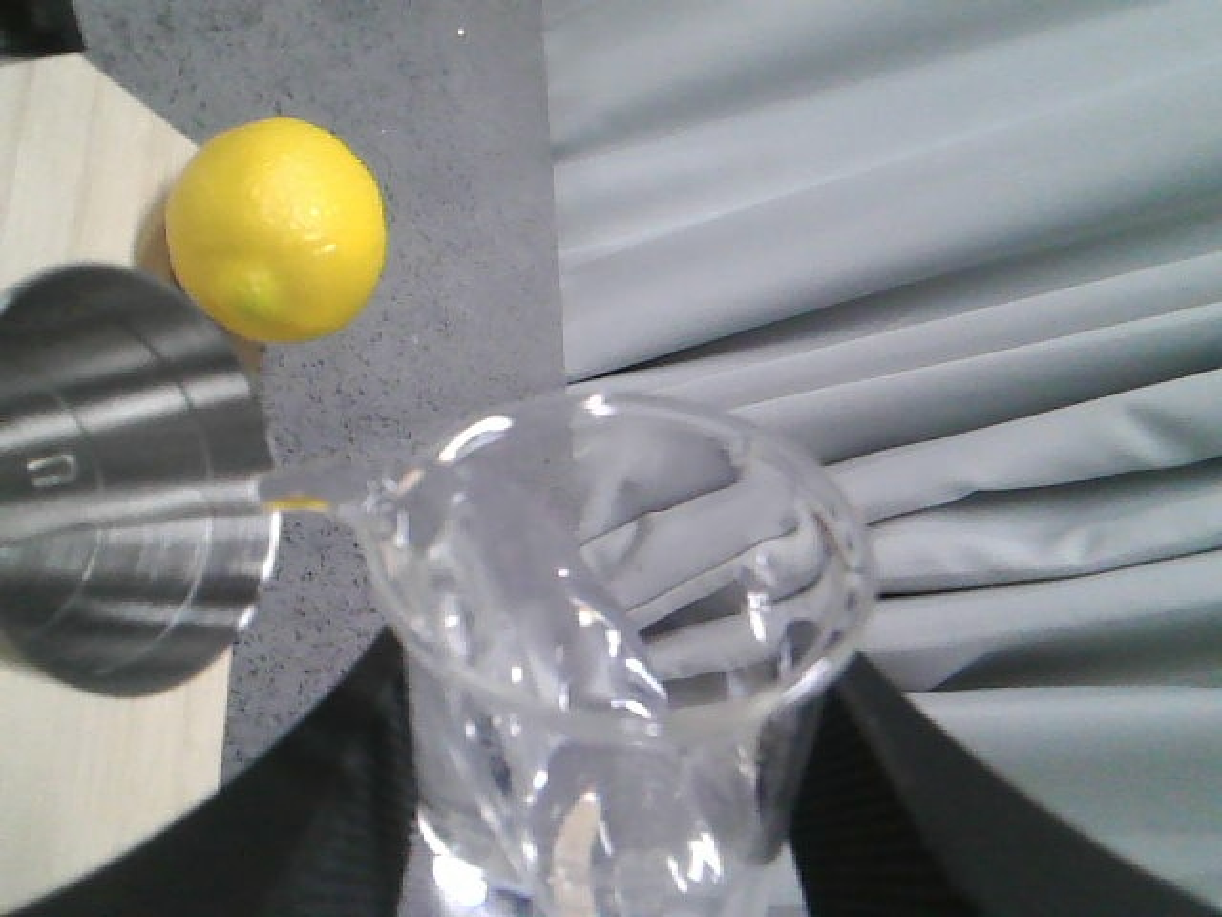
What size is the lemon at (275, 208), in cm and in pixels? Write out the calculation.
Actual size ≈ 7.0 cm
Edge pixels: (275, 117), (275, 341)
Size in pixels = 341 − 117 = 224 px
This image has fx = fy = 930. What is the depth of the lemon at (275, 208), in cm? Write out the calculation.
Depth = focal length × actual size / size in pixels = 930 × 7.0 / 224 = 29.1 cm
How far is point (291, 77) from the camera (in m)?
0.422
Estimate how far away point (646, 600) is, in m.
0.139
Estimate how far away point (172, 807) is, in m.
0.270
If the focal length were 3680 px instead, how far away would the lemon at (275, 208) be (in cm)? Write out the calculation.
Depth = focal length × actual size / size in pixels = 3680 × 7.0 / 224 = 115.0 cm
